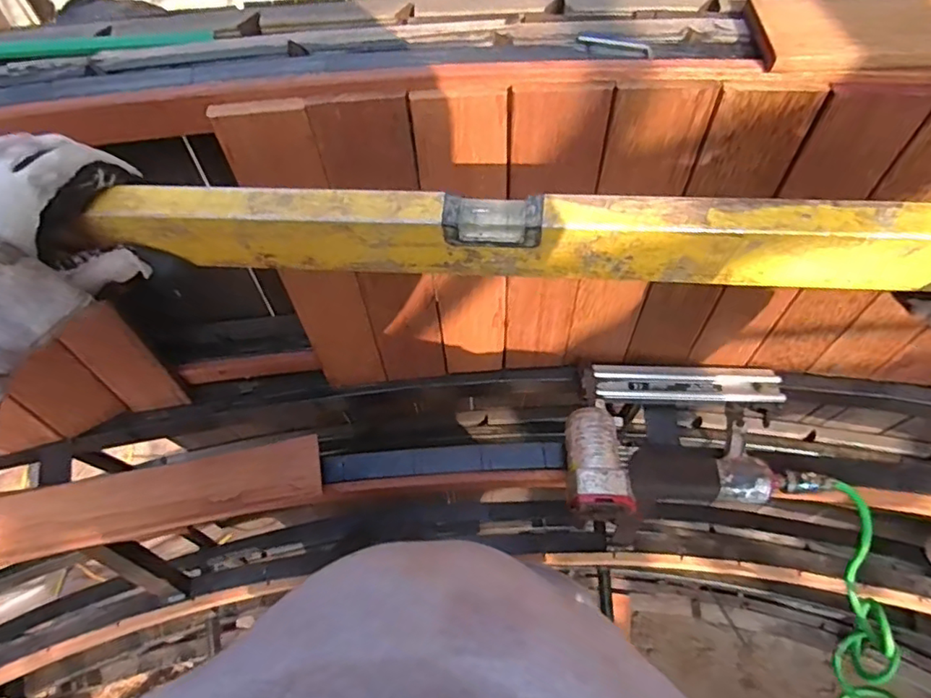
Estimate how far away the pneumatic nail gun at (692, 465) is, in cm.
58.3
